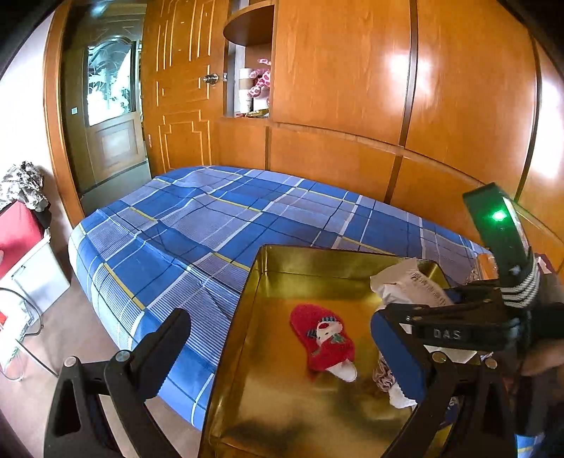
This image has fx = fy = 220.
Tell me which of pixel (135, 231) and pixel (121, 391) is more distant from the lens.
pixel (135, 231)
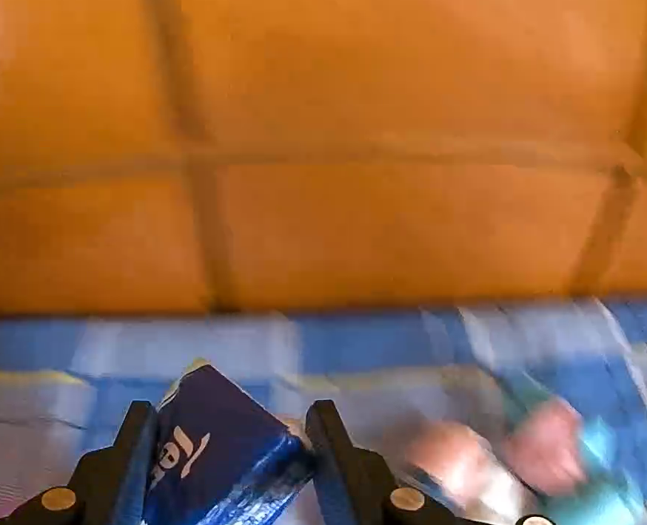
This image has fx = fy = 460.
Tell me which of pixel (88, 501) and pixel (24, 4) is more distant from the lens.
pixel (24, 4)
